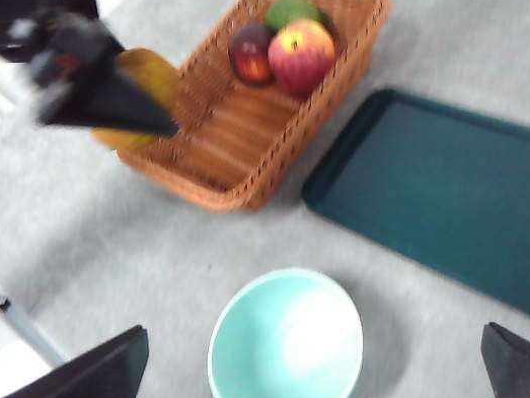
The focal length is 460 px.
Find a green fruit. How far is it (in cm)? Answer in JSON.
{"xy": [292, 9], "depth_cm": 50.1}
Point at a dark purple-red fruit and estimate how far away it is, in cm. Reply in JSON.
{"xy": [250, 51], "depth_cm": 49.5}
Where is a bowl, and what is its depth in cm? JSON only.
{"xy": [285, 353], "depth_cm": 39.0}
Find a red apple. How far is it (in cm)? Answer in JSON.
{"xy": [302, 53], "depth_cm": 45.1}
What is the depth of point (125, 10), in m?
0.743
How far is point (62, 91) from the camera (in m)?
0.301
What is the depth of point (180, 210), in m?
0.501
